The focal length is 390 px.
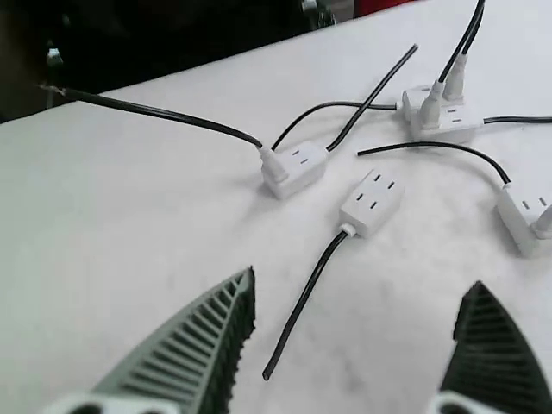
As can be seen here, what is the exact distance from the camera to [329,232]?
295 mm

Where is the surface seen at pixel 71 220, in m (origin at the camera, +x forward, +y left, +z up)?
(0.342, 0.180, -0.011)

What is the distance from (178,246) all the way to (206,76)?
0.729ft

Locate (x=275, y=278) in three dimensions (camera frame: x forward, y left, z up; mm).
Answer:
(280, 1, -51)

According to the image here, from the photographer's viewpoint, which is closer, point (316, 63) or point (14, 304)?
point (14, 304)

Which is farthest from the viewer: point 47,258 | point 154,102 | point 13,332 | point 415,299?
point 154,102

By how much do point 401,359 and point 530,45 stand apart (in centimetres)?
35.2

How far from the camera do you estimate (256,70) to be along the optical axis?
434 mm

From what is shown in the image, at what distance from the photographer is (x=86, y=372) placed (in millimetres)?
261

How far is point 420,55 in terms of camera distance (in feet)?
1.339

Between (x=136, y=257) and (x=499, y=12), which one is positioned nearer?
(x=136, y=257)

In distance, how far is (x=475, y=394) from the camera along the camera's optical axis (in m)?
0.077

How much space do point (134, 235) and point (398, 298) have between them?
211 millimetres

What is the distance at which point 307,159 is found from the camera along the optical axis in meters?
0.320

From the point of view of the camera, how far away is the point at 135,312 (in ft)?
0.921

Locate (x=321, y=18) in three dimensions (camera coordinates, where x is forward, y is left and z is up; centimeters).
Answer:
(75.7, -8.6, 36.5)

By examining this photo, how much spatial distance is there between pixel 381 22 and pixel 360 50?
0.058m

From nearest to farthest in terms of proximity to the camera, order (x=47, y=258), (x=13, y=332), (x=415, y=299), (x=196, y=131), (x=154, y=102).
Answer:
(x=415, y=299) → (x=13, y=332) → (x=47, y=258) → (x=196, y=131) → (x=154, y=102)

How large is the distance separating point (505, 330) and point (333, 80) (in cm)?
35.0

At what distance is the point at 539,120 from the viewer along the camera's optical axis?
329mm

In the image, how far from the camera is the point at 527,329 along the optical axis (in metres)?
0.235

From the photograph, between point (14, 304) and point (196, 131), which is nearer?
point (14, 304)

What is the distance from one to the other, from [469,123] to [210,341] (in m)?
0.301
